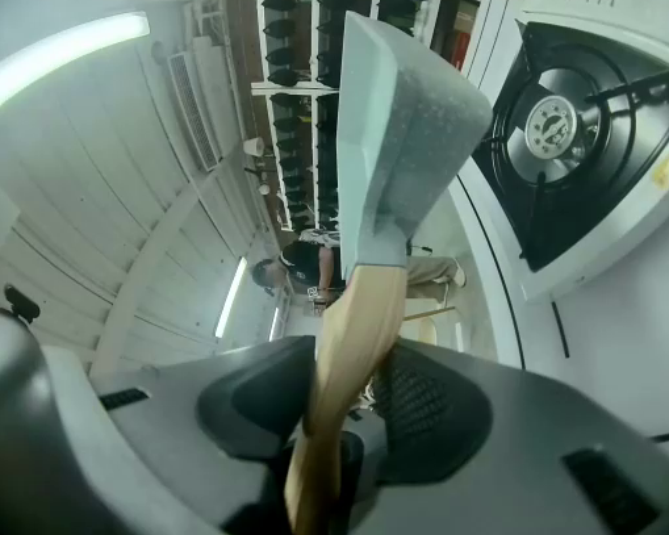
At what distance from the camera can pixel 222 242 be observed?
2.780 metres

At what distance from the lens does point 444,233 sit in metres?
1.767

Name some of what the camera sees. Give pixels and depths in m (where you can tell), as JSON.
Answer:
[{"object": "pan", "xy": [402, 132]}, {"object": "burner", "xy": [567, 121]}, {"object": "handle", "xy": [347, 348], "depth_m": 0.086}]

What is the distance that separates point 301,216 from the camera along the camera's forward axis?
2.684 meters

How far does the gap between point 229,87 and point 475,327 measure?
3.303m

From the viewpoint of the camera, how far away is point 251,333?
4.239 metres

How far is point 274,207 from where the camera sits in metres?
3.322

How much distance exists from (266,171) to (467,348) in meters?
2.790

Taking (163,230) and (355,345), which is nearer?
(355,345)

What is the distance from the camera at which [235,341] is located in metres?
3.529

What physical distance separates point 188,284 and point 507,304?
9.264 feet

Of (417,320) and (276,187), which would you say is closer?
(417,320)

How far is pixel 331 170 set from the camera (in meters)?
1.941

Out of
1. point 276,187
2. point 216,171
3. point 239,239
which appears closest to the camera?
point 216,171

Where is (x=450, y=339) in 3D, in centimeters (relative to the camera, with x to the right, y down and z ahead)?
(99.0, 65.3, 154.3)

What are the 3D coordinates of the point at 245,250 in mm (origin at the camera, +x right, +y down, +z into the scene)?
(-1693, -297, 3581)

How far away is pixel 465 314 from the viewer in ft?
4.487
